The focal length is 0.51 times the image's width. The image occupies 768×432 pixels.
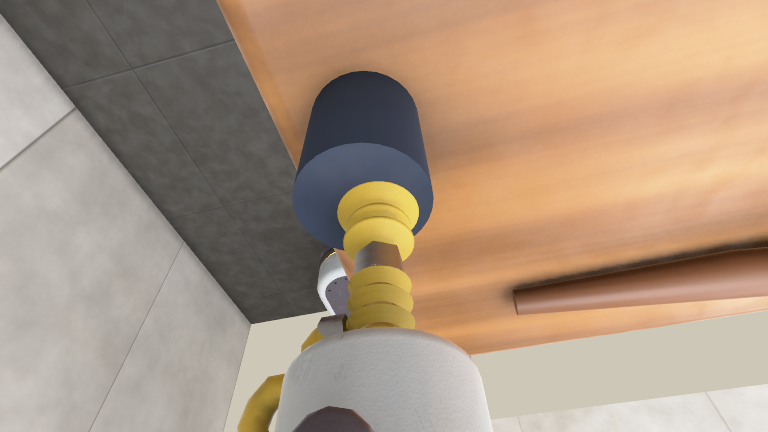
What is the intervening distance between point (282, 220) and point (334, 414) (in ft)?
4.280

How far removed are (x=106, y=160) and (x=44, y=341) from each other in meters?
0.491

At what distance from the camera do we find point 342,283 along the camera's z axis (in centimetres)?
114.1

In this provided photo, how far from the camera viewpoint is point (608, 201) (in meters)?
0.188

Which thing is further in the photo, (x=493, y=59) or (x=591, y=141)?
(x=591, y=141)

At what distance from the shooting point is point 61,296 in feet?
2.962

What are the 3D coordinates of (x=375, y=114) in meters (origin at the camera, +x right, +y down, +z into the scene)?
(-0.003, -0.030, 0.120)

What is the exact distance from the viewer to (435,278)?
8.68 inches

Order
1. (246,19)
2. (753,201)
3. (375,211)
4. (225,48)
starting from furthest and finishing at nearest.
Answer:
(225,48)
(753,201)
(246,19)
(375,211)

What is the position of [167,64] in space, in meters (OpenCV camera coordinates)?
(-0.524, -0.367, 0.979)

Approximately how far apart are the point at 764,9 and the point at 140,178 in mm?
1354

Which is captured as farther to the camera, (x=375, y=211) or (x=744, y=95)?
(x=744, y=95)

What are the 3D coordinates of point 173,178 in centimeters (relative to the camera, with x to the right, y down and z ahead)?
(-62.2, -11.1, 119.6)

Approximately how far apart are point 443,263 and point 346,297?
39.48 inches

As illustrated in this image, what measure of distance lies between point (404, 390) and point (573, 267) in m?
0.184

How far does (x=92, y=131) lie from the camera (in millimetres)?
1080

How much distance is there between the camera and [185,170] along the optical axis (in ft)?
3.867

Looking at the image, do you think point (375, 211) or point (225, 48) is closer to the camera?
point (375, 211)

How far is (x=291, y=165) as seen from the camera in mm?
1177

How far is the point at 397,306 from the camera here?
0.293ft

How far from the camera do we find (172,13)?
90.6 cm

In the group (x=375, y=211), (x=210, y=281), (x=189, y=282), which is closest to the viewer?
(x=375, y=211)

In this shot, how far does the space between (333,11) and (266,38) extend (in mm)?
25
